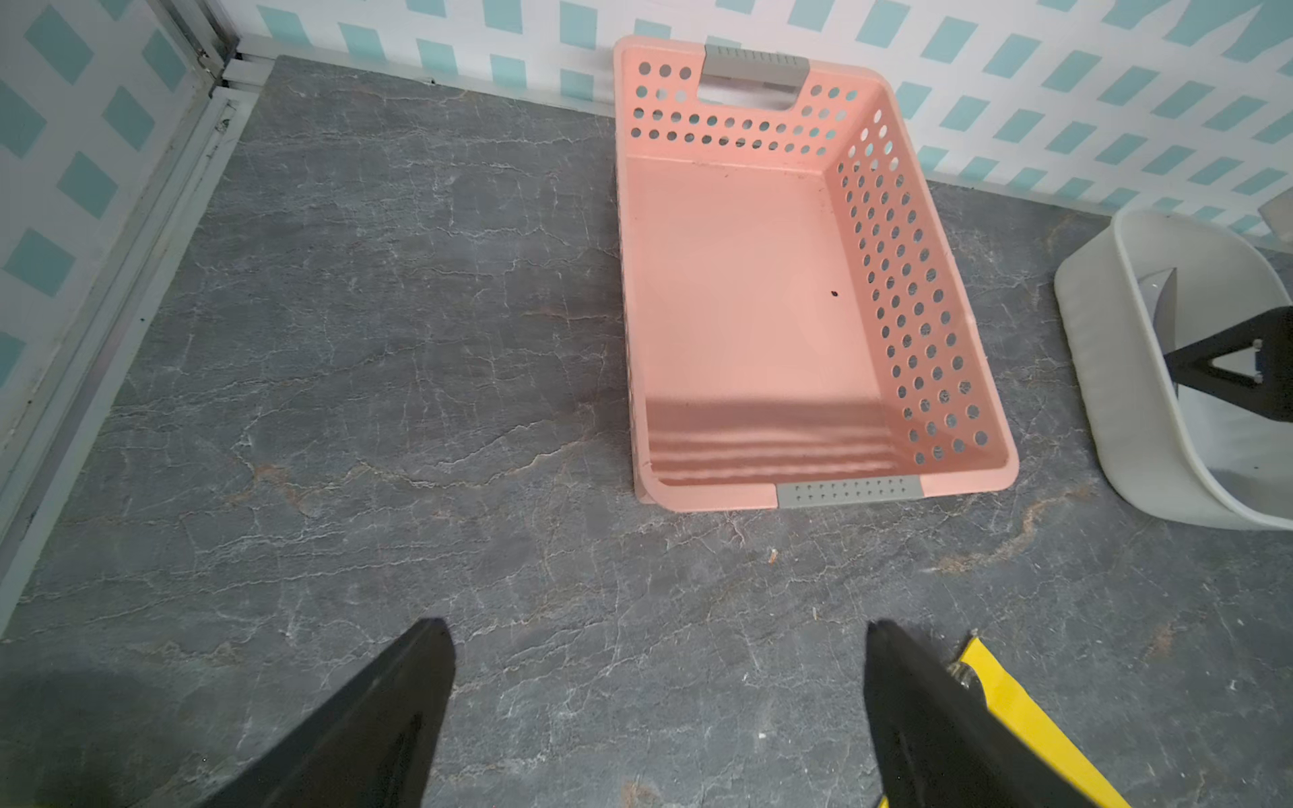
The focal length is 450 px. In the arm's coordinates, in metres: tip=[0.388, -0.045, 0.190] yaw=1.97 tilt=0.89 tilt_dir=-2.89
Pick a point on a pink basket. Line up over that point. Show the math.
Pink basket: pixel (735, 293)
Going straight down, the gripper lands at: (594, 618)
Error right in the image ≈ 0.098 m
Error up in the image ≈ 0.211 m
Image right, in the arm's axes = (cos(yaw), sin(yaw)) = (cos(1.97), sin(1.97)) = (-0.389, 0.921)
Image up, in the arm's axes = (-sin(yaw), cos(yaw)) = (-0.921, -0.389)
Move = error right × image right + error up × image up = 0.098 × (-0.389, 0.921) + 0.211 × (-0.921, -0.389) = (-0.232, 0.008) m
Goal = tip + move = (0.388, -0.045) + (-0.232, 0.008) = (0.156, -0.037) m
Distance to move = √((-0.232)² + 0.008²) = 0.232 m
Lined up to begin with (within 0.02 m)? 0.232 ≥ 0.02, so no
